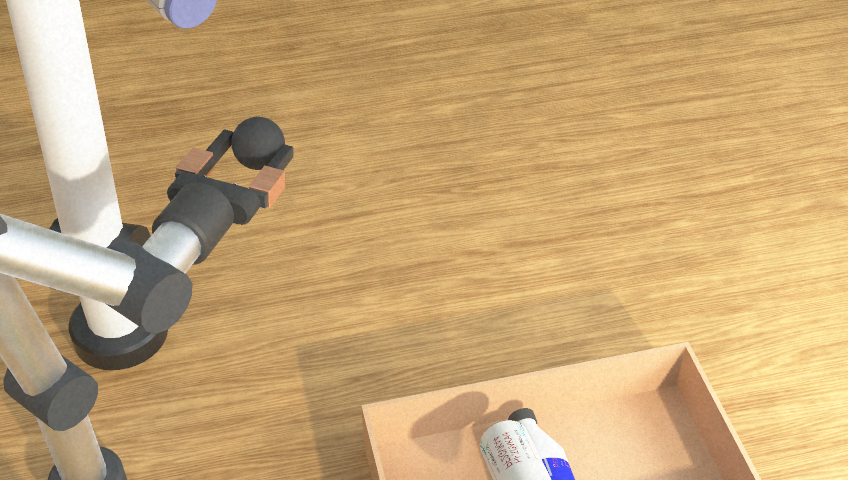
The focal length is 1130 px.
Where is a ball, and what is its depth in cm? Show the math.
Location: (256, 142)
Opposite edges: (239, 161), (271, 121)
Size in pixels = √((271 − 239)² + (161 − 121)²) = 51 px
Real size ≈ 5.4 cm
Depth = focal length × real size ÷ size in pixels = 1130 × 5.4 ÷ 51 = 119.6 cm
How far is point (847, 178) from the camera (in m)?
1.599
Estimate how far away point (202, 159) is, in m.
1.159
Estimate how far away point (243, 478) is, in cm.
125.0
